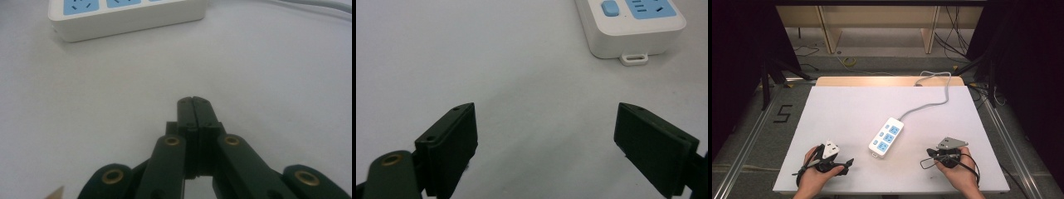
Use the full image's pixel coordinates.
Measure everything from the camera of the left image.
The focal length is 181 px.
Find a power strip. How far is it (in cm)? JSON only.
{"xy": [124, 16], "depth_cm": 18.5}
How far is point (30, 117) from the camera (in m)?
0.151
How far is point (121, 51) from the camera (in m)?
0.190
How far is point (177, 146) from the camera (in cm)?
7.0
